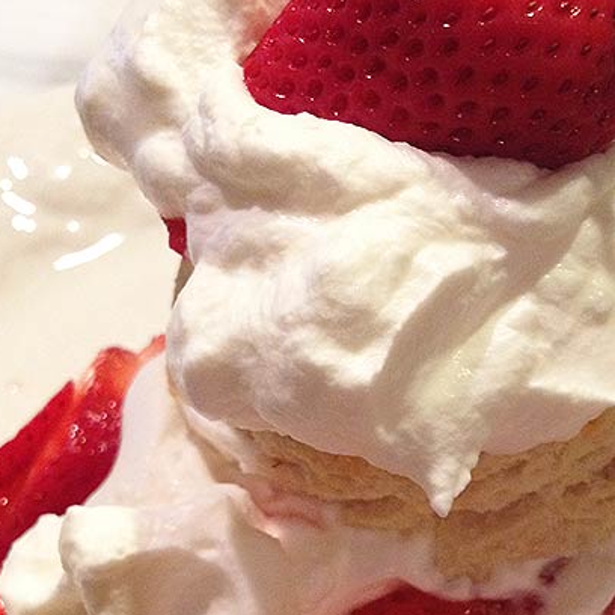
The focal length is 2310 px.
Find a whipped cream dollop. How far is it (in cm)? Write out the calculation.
Location: (229, 575)
Opposite edges: (3, 570), (614, 588)
Span in pixels = sqrt((614 - 3)^2 + (588 - 570)^2) = 611 px
Physical span ≈ 7.0 cm
Distance from the camera = focal length * physical span / span in pixels = 2310 * 7.0 / 611 = 26.5 cm
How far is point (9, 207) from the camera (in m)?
0.347
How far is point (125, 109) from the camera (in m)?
0.255
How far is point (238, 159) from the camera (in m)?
0.238
